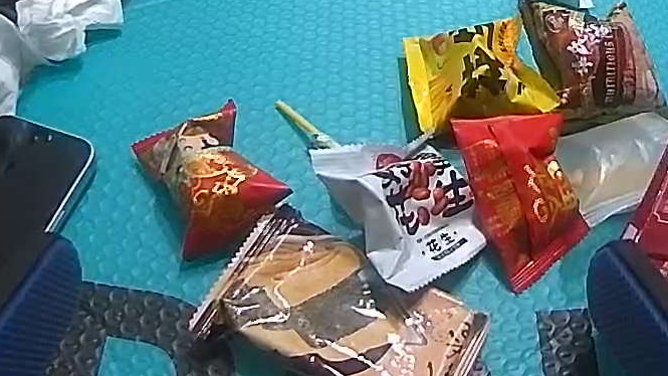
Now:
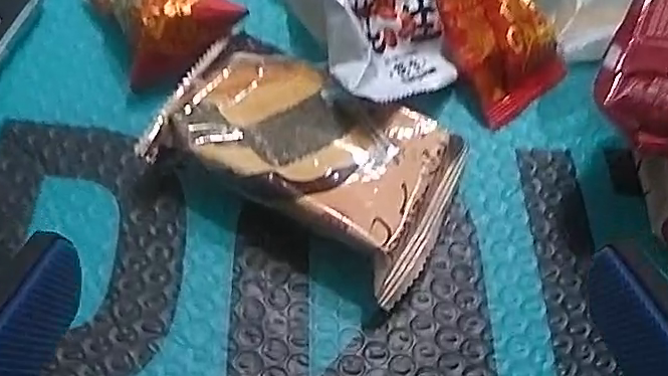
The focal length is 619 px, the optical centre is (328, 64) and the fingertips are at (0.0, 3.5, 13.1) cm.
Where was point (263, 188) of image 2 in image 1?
[305, 366]
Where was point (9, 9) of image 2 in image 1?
[64, 168]
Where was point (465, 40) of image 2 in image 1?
[494, 211]
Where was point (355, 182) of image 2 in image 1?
[386, 363]
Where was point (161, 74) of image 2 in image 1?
[211, 247]
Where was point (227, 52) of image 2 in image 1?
[272, 230]
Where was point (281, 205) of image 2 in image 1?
out of view
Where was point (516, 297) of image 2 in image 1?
out of view
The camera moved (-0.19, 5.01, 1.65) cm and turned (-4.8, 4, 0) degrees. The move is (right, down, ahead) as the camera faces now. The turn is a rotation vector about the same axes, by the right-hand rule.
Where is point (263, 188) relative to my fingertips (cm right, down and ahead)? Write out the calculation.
Same point in image 1: (305, 366)
Lens distortion: too large to triangulate
Estimated depth: about 18.5 cm
Right of the camera = (x - centre x) * depth / focal length = (263 - 328) * 18.5 / 619 = -1.9 cm
Down from the camera = (y - centre y) * depth / focal length = (188 - 64) * 18.5 / 619 = 3.7 cm
From the fingertips = (right, down, depth) - fingertips = (-1.9, 3.7, 18.5) - (0.0, 3.5, 13.1) = (-1.9, 0.2, 5.4) cm
Between the fingers? no
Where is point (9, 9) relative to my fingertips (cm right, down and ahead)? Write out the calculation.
Same point in image 1: (64, 168)
Lens distortion: too large to triangulate
Estimated depth: about 23.7 cm
Right of the camera: about -13.5 cm
Down from the camera: about -2.3 cm
From the fingertips = (right, down, depth) - fingertips = (-13.5, -2.3, 23.7) - (0.0, 3.5, 13.1) = (-13.5, -5.8, 10.6) cm
Between the fingers? no
